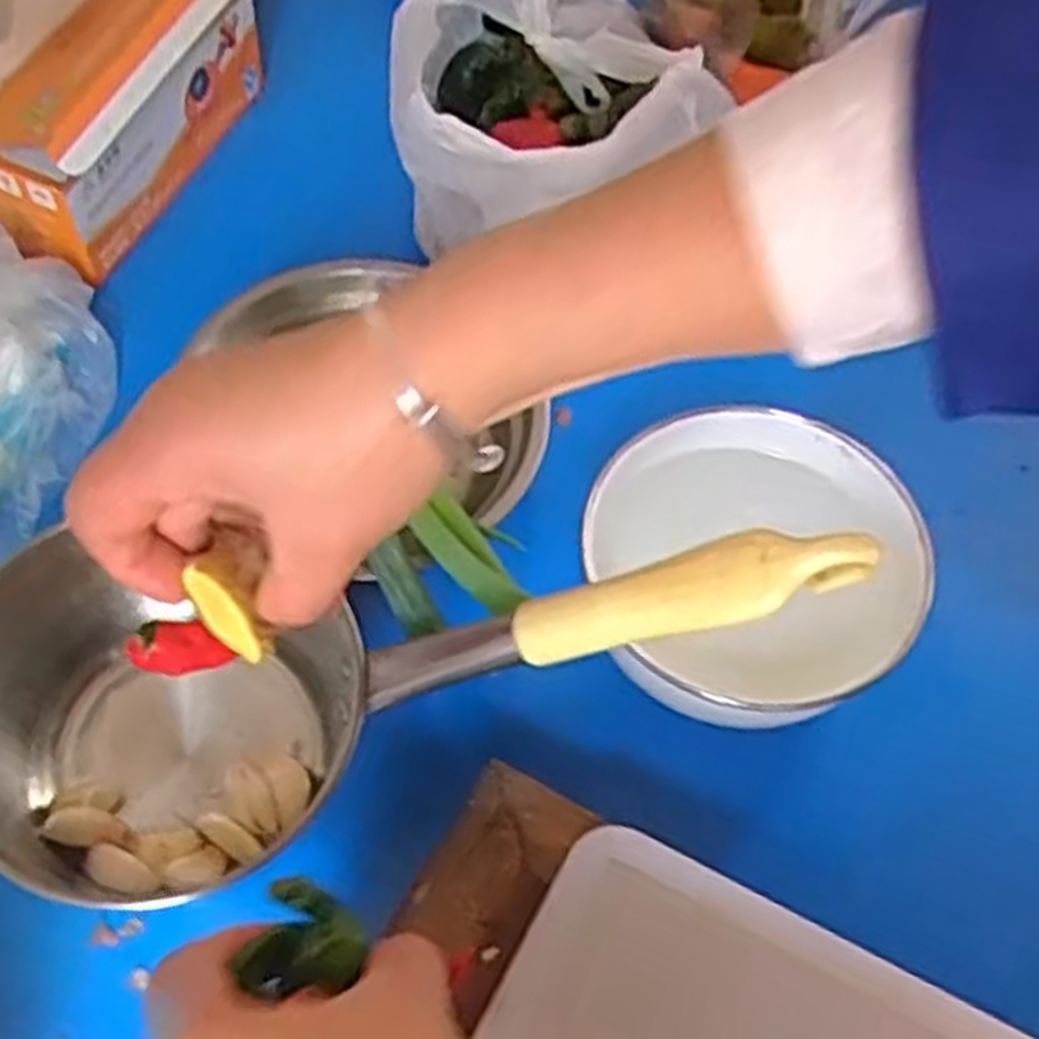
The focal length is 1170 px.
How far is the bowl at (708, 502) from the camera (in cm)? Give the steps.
Edge pixels: (582, 568), (936, 568)
Real span ≈ 15.5 cm
Span in the image = 936 − 582 = 354 px
Distance from the camera = focal length × real span ÷ span in the image = 1170 × 15.5 ÷ 354 = 51.2 cm
